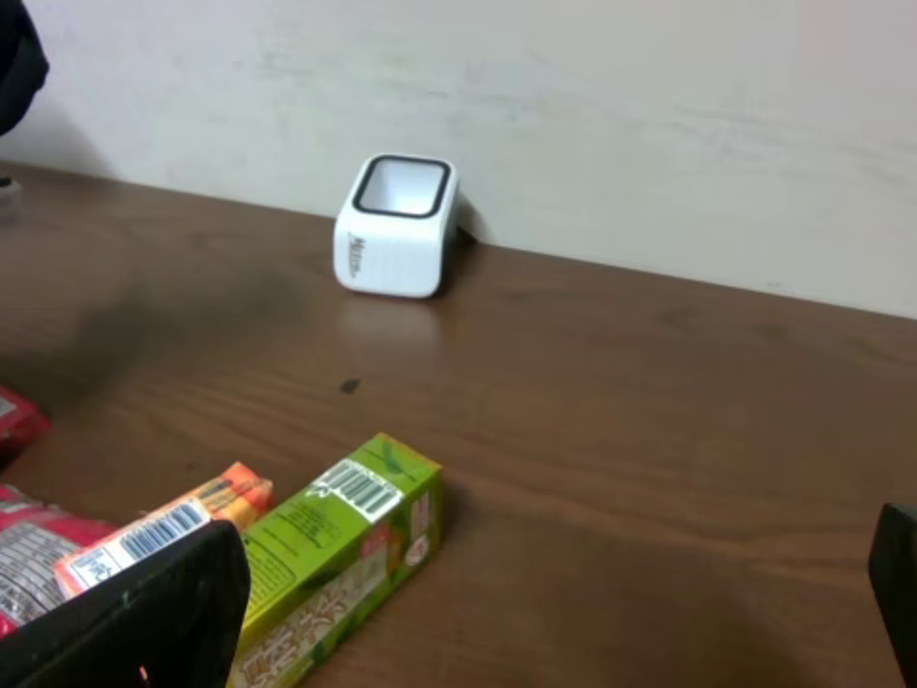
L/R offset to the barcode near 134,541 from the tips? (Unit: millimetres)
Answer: left 147
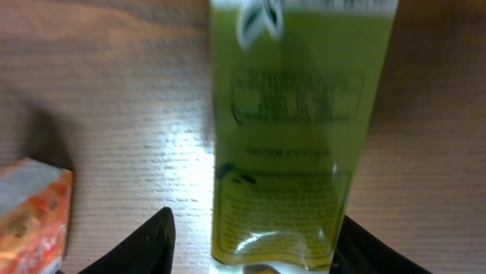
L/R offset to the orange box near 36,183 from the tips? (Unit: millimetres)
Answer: left 95
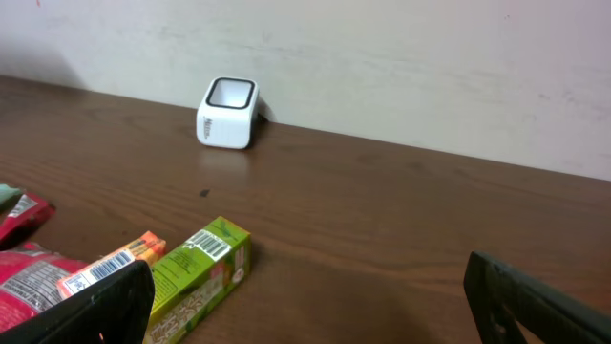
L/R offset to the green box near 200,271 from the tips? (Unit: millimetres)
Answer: left 75
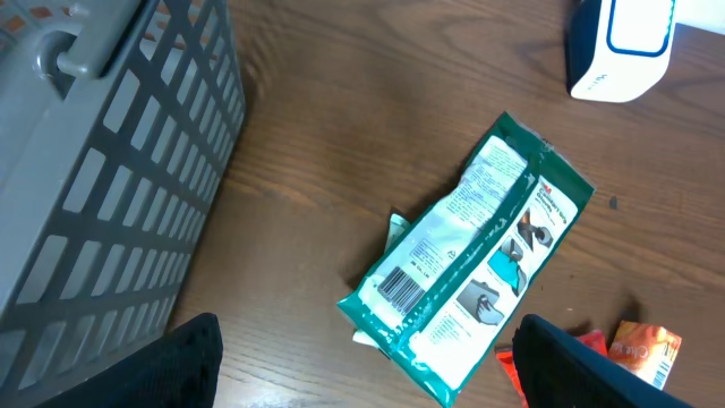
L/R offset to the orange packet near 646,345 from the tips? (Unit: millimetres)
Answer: right 269
